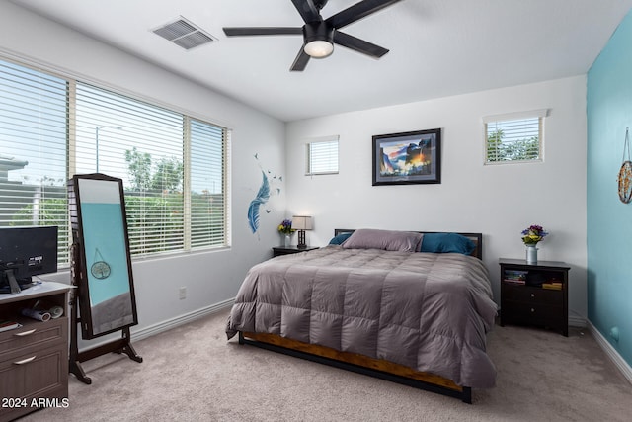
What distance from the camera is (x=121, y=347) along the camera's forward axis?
9.04ft

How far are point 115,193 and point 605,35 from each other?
175 inches

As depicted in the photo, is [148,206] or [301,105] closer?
[148,206]

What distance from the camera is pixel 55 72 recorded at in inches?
102

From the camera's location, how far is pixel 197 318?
3748 mm

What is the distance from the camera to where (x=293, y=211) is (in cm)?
545

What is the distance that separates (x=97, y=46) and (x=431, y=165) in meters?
3.88

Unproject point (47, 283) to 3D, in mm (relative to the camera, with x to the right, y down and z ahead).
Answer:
(-1829, 492, 2221)

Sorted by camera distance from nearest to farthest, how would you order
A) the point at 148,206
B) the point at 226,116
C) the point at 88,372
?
the point at 88,372 < the point at 148,206 < the point at 226,116

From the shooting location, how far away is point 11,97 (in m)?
2.38

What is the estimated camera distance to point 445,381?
211cm

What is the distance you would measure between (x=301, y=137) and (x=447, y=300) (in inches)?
154

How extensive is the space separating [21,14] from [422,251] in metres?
4.26

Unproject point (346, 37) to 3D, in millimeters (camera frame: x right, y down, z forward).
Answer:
(218, -1260, 2359)

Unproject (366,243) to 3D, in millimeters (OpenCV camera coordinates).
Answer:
(651, 417, 4164)

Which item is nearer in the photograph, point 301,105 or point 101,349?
point 101,349

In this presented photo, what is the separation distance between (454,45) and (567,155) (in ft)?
6.35

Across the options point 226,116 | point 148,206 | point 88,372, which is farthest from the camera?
point 226,116

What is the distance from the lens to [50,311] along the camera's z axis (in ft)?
6.88

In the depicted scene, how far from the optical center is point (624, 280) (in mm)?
2535

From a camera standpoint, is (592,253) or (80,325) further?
(592,253)

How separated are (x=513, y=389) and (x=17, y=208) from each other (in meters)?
3.75

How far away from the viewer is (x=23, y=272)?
6.79 feet
